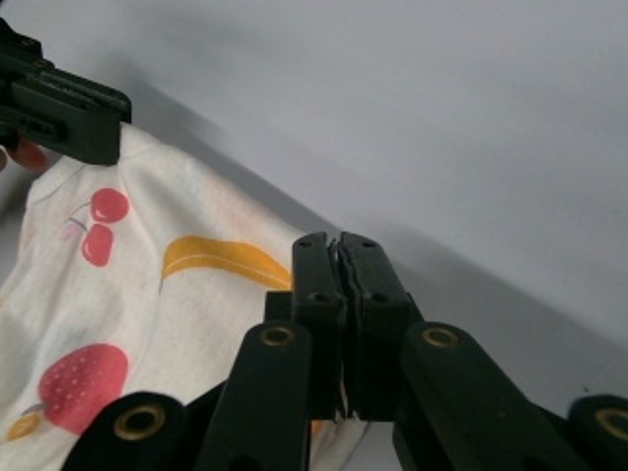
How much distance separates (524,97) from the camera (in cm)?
13.0

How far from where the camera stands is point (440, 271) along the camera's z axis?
12.0 cm

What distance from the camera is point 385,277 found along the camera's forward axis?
0.270ft

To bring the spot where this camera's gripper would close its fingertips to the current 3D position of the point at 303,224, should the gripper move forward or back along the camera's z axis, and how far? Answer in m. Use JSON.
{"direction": "forward", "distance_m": 0.035}

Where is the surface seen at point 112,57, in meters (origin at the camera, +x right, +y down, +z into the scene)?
(-0.131, -0.115, 0.268)

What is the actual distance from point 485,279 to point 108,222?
14.0cm

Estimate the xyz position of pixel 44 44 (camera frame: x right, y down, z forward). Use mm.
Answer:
(-228, -162, 344)

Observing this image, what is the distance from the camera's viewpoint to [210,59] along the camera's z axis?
215 millimetres

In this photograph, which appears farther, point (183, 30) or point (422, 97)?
point (183, 30)

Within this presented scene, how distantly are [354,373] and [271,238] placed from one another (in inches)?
2.35

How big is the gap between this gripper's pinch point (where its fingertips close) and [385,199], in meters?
0.04

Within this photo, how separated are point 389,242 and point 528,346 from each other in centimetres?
4.6

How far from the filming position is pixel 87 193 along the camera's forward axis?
177 mm

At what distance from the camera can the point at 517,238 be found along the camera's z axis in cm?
11.5

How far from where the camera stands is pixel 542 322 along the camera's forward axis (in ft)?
0.34

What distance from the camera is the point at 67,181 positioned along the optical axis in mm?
185

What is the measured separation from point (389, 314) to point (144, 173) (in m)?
0.12

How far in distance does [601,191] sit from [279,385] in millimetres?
98

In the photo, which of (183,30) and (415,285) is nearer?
(415,285)

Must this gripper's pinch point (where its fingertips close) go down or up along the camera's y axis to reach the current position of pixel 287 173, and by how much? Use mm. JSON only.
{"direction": "up", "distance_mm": 32}

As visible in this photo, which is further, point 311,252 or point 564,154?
point 564,154

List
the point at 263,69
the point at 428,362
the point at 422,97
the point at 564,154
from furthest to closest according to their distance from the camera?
the point at 263,69
the point at 422,97
the point at 564,154
the point at 428,362

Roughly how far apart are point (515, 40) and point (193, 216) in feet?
0.40

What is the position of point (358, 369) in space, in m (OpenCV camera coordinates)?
(0.008, 0.024, 0.076)

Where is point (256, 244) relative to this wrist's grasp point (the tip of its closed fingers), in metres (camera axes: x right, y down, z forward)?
(-0.021, -0.006, 0.020)

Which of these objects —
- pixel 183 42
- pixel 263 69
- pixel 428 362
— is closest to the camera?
pixel 428 362

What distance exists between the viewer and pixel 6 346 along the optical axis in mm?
163
